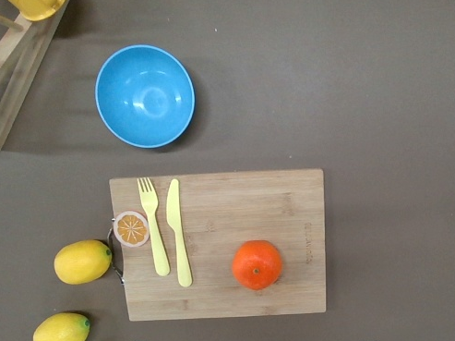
Would the claim that the wooden board at (233, 208) is smaller than the orange at (257, 265) be incorrect for the real objects?
=> yes
Which is more likely to get stuck when fed through a small hole, the orange at (257, 265) or the wooden board at (233, 208)?
=> the wooden board
